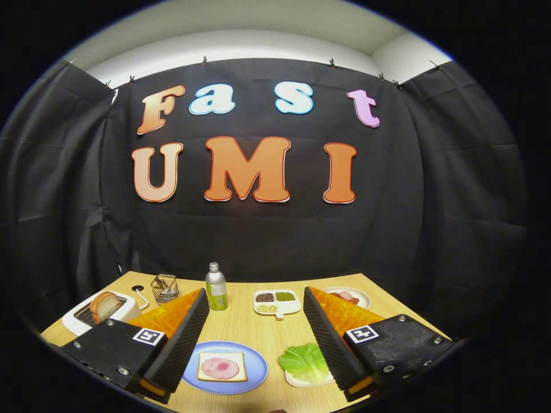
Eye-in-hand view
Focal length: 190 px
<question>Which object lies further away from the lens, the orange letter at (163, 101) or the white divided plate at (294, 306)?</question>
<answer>the orange letter</answer>
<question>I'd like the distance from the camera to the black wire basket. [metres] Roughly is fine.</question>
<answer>around 0.52 metres</answer>
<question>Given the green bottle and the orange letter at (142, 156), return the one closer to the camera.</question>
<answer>the green bottle</answer>
